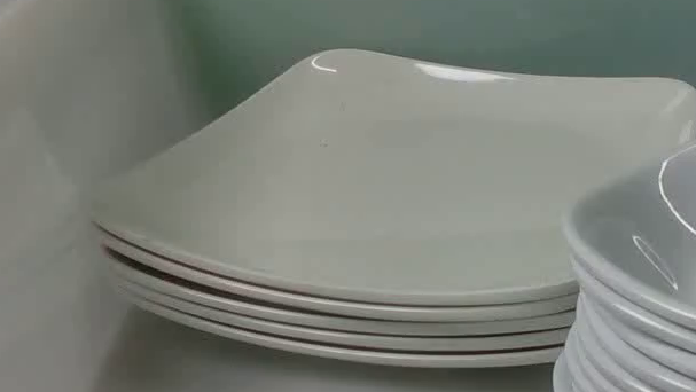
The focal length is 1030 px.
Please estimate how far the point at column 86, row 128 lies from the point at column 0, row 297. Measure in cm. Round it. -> about 11 cm
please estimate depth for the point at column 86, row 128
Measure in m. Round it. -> about 0.46 m
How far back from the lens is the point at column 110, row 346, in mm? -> about 435 mm
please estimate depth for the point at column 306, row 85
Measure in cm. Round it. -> about 57 cm
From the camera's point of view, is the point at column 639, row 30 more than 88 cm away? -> no
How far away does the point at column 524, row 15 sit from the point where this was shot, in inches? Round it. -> about 23 in
